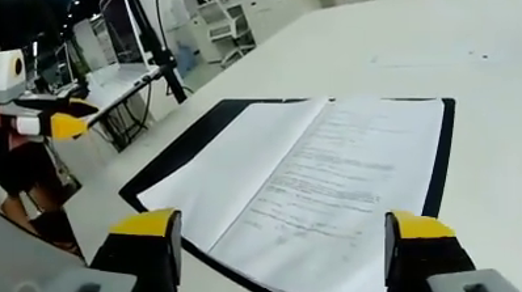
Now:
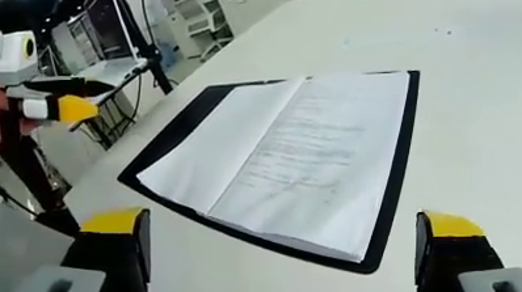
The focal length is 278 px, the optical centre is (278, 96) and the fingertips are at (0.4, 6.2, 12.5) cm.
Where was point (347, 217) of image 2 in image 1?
[368, 278]
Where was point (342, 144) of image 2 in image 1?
[366, 185]
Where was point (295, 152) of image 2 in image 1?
[312, 190]
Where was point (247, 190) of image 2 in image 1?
[253, 231]
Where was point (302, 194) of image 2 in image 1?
[317, 243]
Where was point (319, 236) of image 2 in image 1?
out of view
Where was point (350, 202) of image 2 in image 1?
[373, 260]
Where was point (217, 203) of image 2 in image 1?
[218, 242]
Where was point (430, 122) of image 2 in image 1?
[464, 157]
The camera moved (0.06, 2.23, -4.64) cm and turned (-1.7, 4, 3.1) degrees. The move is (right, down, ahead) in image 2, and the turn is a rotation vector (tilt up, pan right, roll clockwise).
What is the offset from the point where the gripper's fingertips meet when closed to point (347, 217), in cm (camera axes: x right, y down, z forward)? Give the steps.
Match in image 1: (368, 278)
Lens distortion: too large to triangulate
Depth by eye ≈ 23.0 cm
Right of the camera ≈ 6.3 cm
Down from the camera ≈ 10.9 cm
Offset = (right, down, depth) − fingertips = (6.3, 10.9, 23.0) − (0.4, 6.2, 12.5) = (5.9, 4.7, 10.5) cm
If I closed now, would that point be between the fingertips? no
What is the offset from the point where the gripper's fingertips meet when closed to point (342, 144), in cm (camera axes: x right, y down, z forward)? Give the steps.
Match in image 1: (366, 185)
Lens distortion: too large to triangulate
Depth by eye ≈ 32.2 cm
Right of the camera ≈ 7.7 cm
Down from the camera ≈ 5.7 cm
Offset = (right, down, depth) − fingertips = (7.7, 5.7, 32.2) − (0.4, 6.2, 12.5) = (7.3, -0.5, 19.7) cm
If I closed now, would that point be between the fingertips? no
